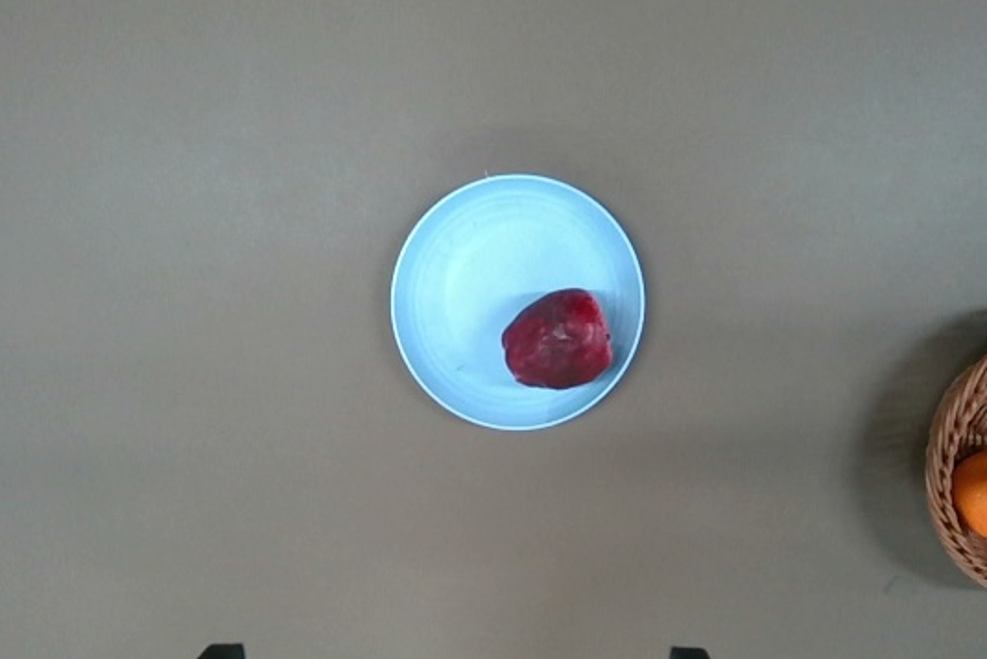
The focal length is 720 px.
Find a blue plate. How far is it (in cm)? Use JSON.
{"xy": [506, 240], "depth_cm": 56.8}
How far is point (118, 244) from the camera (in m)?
0.583
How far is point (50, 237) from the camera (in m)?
0.584
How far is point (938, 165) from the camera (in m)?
0.547
